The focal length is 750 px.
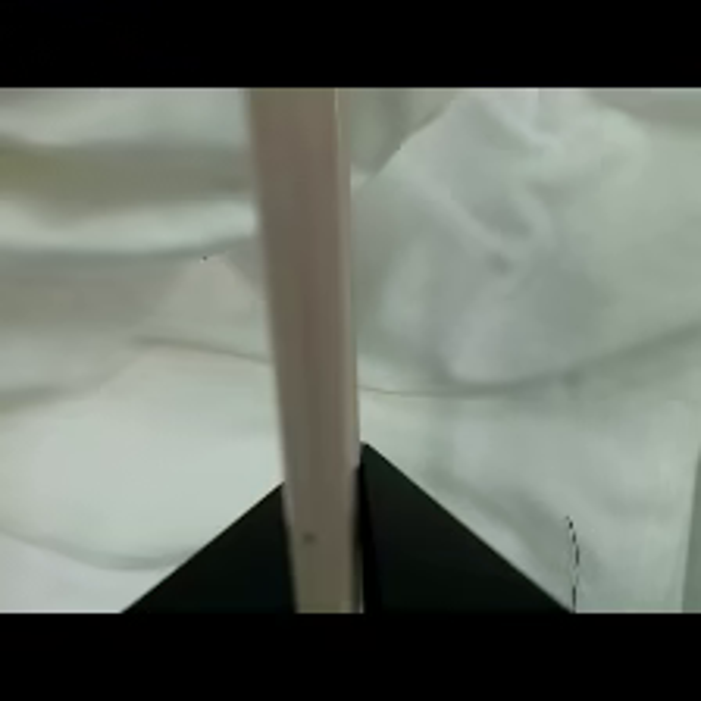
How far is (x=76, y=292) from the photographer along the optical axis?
11.07 inches

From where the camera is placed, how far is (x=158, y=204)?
0.944 ft

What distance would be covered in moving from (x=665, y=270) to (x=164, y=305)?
0.21 meters

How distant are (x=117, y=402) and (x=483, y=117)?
0.19 metres

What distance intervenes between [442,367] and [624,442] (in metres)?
0.09

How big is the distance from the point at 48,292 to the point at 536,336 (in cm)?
19.4

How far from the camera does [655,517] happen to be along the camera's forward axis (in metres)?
0.32

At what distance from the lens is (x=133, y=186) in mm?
286

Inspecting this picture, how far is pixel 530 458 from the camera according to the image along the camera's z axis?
1.028 ft

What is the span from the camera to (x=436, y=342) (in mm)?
303

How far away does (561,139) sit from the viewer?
320 mm

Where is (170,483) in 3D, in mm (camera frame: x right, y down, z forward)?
(-59, 46, 286)

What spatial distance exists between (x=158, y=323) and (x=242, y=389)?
0.134ft

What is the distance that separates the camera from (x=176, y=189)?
289 mm

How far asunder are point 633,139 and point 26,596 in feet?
1.01

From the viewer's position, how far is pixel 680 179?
0.33 metres

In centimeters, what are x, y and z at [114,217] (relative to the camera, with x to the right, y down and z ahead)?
(-8.0, -5.5, 28.5)

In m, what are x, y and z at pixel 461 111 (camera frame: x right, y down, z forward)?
(0.056, -0.104, 0.312)
